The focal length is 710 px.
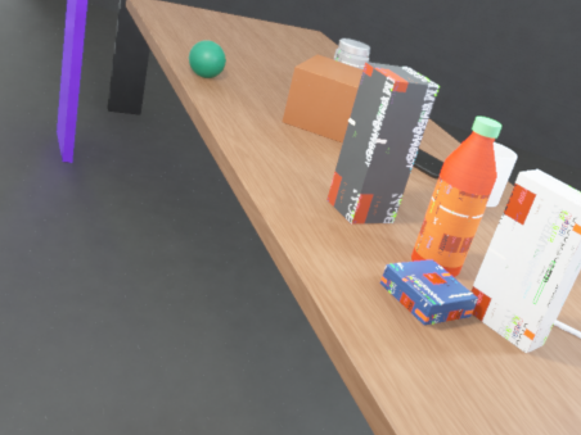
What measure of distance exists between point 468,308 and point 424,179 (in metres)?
0.412

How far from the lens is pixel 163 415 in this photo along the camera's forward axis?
1.714 m

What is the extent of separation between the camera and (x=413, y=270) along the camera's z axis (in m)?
0.785

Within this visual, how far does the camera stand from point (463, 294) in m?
0.760

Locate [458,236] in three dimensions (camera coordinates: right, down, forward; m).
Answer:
(0.197, 0.022, 0.819)

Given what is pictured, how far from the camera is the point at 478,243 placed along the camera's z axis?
961mm

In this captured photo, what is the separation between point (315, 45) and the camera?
181.8cm

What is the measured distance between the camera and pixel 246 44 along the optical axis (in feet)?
5.397

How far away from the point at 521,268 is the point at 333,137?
53.8 centimetres

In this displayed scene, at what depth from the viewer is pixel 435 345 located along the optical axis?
0.705m

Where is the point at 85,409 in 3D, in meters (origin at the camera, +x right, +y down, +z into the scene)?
(-0.476, 0.450, 1.678)

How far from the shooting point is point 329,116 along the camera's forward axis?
46.72 inches

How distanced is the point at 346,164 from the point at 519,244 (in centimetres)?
28.0

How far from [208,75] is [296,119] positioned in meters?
0.209

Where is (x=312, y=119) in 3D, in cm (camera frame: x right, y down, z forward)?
(3.8, -16.4, 119.8)

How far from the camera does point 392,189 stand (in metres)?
0.920

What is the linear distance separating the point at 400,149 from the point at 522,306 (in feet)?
0.873
